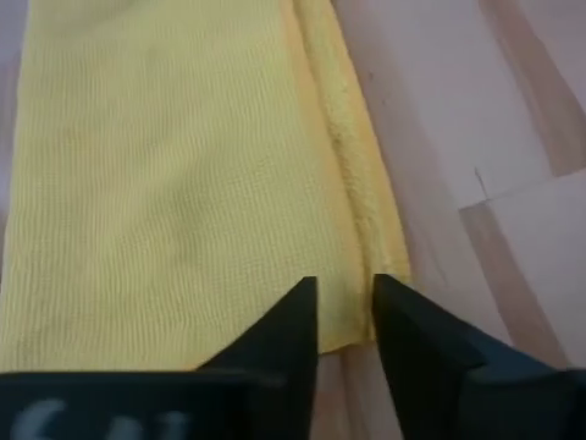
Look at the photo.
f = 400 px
Q1. What's the depth to the yellow towel seen at (182,183)? Roughly is fine. Don't use digits.
A1. Fifteen centimetres

Q2. nearer the camera? the point at (487,356) or the point at (574,39)
A2. The point at (487,356)

Q3. If I'm looking through this camera, how far away is the point at (237,20)? Roughly is fine. Don't use digits.
A3. Seventeen centimetres

Q4. Looking at this photo, what's the depth of the point at (368,227)? Roughly is fine. Don't use digits.
A4. Twelve centimetres

Q5. How far is the point at (43,154) away from the yellow towel seen at (182,183)? Roughly is fine. Don't use digits.
A5. Eight centimetres

Q6. Can you tell how far the point at (43,154) is from the camera? Roughly is fine. Don't use digits.
A6. Eighteen centimetres

Q7. i need the depth for the point at (407,232)
Roughly is fine. Don't use digits.
A7. Twelve centimetres

Q8. In this picture, how far from the camera is the point at (556,357)? Roughly is fine. Don't use digits.
A8. Ten centimetres

